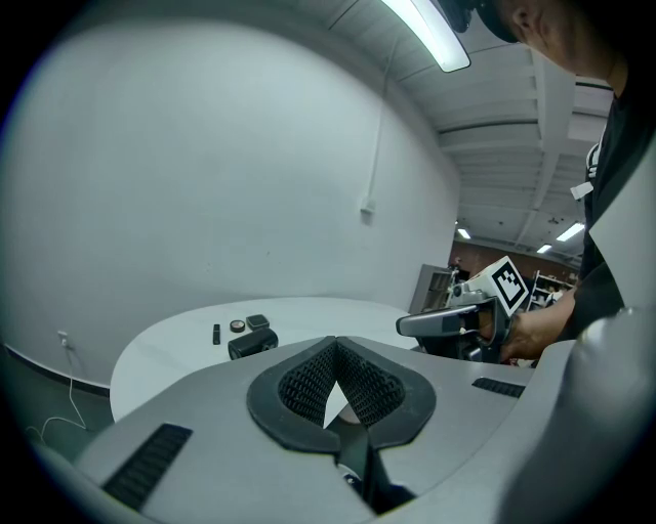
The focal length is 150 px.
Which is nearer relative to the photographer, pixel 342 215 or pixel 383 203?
pixel 342 215

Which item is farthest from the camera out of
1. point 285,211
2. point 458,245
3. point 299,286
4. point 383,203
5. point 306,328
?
point 458,245

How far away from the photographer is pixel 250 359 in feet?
0.219

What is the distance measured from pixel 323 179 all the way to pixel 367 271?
2.147ft

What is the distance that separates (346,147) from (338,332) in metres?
0.939

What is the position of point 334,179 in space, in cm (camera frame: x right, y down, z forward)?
(2.3, -44.1, 76.5)

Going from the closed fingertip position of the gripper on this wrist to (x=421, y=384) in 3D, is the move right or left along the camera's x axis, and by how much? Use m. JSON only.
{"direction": "right", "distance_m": 0.028}

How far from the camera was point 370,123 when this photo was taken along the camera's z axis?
790 mm

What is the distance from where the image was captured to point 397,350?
3.16 inches

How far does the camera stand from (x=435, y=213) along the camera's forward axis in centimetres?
148.4

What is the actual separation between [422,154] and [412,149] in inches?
8.10

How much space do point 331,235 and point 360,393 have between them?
2.595 ft

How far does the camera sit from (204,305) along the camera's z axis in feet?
1.800

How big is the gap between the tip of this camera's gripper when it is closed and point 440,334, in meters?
0.146

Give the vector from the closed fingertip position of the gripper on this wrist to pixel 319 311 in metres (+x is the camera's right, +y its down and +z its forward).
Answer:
(-0.059, 0.177, 0.587)

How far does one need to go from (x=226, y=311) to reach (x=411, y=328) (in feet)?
1.980

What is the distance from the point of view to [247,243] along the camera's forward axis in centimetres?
61.1

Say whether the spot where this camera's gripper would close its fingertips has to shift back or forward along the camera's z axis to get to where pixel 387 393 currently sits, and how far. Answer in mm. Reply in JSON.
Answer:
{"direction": "back", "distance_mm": 55}

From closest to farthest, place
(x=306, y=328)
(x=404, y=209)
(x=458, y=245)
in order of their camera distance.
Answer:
(x=306, y=328) → (x=404, y=209) → (x=458, y=245)

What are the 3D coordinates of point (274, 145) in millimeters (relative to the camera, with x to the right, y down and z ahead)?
(-247, -515, 565)

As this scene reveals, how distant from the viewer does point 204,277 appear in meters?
0.536

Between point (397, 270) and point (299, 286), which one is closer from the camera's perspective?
point (299, 286)

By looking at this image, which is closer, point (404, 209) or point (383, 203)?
point (383, 203)

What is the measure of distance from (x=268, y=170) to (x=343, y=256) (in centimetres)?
60.0

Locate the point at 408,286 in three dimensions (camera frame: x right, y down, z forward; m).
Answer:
(0.787, 0.242, 1.453)

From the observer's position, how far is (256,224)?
61.5cm

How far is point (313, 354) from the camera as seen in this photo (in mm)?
78
